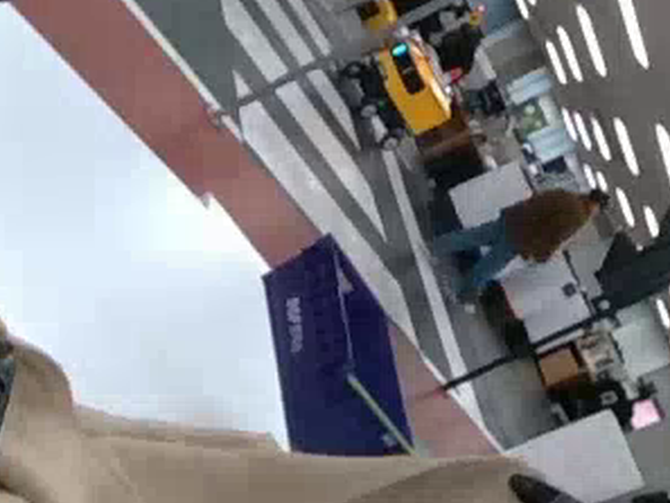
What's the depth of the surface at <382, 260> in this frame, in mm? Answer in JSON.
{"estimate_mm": 5891}
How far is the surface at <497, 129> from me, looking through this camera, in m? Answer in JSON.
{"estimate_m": 9.092}
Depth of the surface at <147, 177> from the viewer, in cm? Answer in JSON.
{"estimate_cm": 78.2}
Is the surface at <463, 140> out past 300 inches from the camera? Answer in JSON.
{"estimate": true}
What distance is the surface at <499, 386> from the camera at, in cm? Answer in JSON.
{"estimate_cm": 798.5}
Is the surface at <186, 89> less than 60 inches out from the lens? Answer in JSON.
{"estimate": false}
